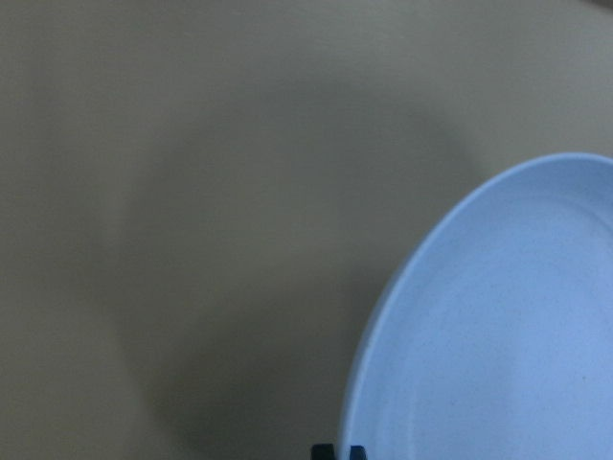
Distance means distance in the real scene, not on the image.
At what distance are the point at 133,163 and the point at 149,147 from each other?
0.035 feet

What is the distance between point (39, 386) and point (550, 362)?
235mm

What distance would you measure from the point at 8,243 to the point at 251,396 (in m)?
0.14

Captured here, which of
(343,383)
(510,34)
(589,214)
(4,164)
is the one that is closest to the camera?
(4,164)

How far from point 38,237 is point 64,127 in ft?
0.16

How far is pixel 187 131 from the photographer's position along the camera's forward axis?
217 mm

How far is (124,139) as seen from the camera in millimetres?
206

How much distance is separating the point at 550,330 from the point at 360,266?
0.327 ft

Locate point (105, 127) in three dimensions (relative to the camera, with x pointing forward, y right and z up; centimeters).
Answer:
(20.3, -9.2, 4.8)

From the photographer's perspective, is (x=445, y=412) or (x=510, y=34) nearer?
(x=445, y=412)

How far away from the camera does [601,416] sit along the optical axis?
8.70 inches

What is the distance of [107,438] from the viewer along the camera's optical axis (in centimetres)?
20.9

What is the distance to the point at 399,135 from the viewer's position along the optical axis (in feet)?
0.86

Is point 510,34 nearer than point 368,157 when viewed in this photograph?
No

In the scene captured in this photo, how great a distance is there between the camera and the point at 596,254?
221mm

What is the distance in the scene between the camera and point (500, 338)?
0.20 m

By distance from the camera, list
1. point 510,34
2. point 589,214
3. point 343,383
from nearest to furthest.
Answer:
point 589,214
point 343,383
point 510,34

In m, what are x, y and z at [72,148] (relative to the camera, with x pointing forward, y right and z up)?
(0.198, -0.104, 0.038)

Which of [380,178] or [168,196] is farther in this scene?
[380,178]

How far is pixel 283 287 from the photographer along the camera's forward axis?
0.24 m

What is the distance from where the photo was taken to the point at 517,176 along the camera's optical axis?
0.647 ft

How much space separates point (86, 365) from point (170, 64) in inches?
5.74

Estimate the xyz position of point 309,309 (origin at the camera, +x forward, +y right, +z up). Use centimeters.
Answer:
(24.5, 0.2, -4.2)
